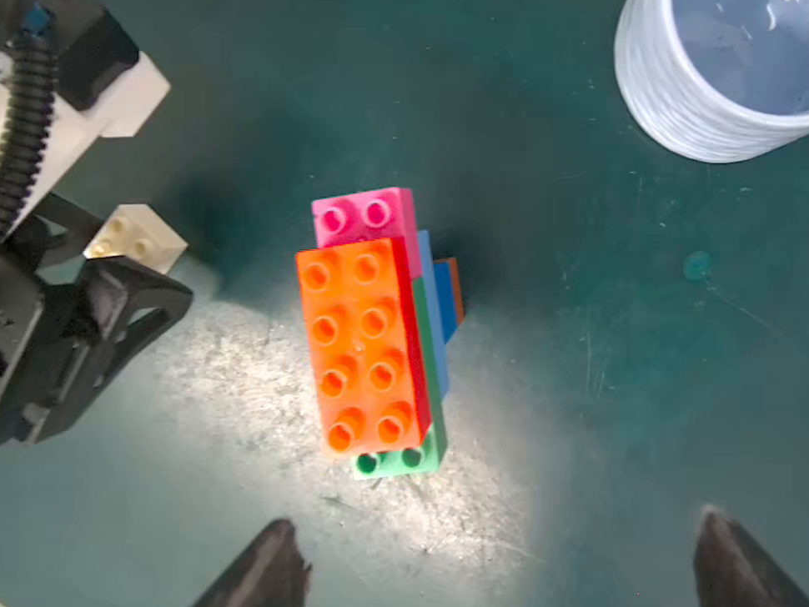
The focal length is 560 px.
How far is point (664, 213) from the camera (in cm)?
28.9
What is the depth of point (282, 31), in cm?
30.5
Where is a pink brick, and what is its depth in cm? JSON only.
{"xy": [353, 218], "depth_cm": 20.1}
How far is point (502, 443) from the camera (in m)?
0.30
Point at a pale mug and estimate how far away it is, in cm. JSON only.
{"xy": [770, 23], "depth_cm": 27.6}
